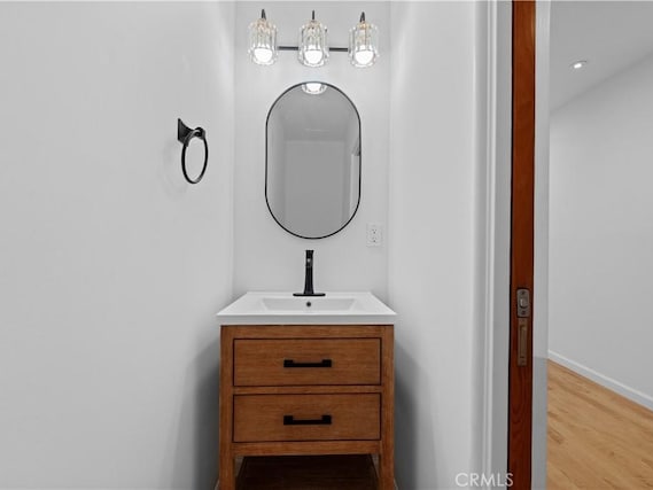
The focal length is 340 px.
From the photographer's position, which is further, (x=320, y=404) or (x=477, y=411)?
(x=320, y=404)

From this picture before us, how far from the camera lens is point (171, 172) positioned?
3.37 feet

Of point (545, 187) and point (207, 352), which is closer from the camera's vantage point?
point (545, 187)

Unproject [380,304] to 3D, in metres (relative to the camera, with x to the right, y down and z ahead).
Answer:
(0.23, 0.25, 1.43)

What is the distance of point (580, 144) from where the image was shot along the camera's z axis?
3.07 meters

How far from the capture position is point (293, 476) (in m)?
1.48

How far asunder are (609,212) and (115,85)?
3.43 metres

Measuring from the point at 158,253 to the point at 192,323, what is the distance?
1.13 ft

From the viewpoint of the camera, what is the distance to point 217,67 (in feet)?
4.86

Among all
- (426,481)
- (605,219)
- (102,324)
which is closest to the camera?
(102,324)

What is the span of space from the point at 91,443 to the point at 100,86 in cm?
72

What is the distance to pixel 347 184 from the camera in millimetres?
1833

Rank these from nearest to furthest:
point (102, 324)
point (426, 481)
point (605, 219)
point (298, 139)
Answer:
1. point (102, 324)
2. point (426, 481)
3. point (298, 139)
4. point (605, 219)

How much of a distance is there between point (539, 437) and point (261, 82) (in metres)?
1.86

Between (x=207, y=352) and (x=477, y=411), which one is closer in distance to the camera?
(x=477, y=411)

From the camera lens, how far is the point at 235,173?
1.80 m

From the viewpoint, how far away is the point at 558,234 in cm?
331

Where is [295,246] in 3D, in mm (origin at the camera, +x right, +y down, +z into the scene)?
(-169, 6, 1816)

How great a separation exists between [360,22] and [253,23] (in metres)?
0.53

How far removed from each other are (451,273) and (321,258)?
36.2 inches

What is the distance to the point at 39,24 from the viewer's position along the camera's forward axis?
541 millimetres

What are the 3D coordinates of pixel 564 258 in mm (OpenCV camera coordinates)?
(2254, 131, 3250)

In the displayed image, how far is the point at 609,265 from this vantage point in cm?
277
